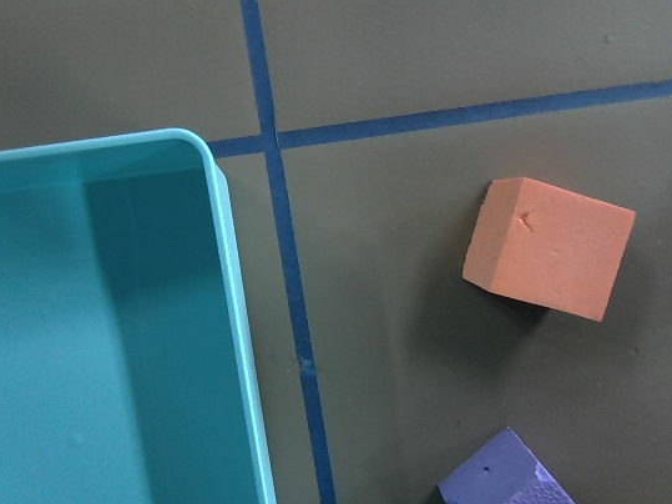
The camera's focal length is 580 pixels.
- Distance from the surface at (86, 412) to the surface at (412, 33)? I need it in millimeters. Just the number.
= 296
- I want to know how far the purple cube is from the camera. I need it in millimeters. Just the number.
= 307
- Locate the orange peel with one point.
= Orange peel not visible
